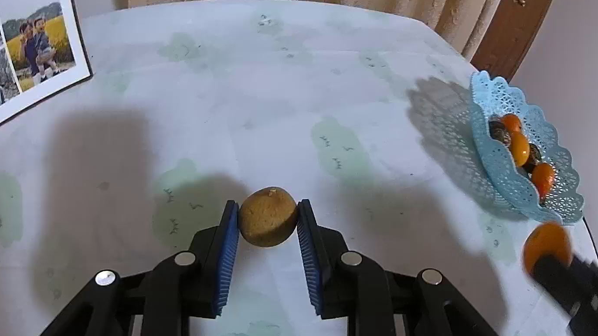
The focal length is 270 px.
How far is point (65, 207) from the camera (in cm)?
14.0
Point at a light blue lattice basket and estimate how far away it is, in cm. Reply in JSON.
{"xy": [492, 96], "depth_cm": 25.3}
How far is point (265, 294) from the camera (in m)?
0.129
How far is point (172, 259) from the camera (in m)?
0.077
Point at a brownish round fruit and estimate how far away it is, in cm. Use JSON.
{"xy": [269, 212], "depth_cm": 11.2}
